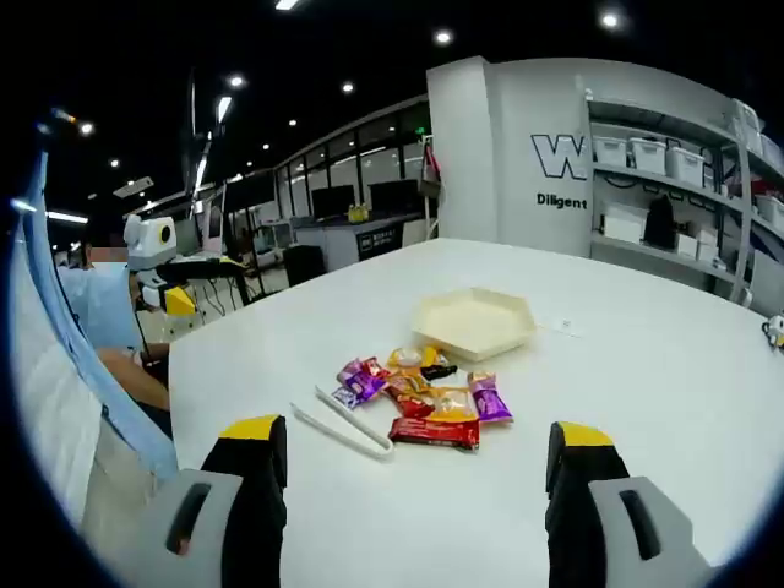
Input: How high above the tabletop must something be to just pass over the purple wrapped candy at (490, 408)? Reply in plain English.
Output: Measured up from the tabletop, the highest point of the purple wrapped candy at (490, 408) is at 0.7in.
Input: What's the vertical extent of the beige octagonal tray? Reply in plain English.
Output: The beige octagonal tray rises 1.3in from the tabletop.
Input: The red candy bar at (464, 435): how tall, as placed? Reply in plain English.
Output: The red candy bar at (464, 435) stands 0.6in high.
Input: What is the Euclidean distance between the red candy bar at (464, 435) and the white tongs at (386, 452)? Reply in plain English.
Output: distance from the red candy bar at (464, 435) to the white tongs at (386, 452) is roughly 3.2in
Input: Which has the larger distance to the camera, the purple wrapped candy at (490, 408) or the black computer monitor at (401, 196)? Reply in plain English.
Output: When the purple wrapped candy at (490, 408) and the black computer monitor at (401, 196) are compared by camera distance, the farther is the black computer monitor.
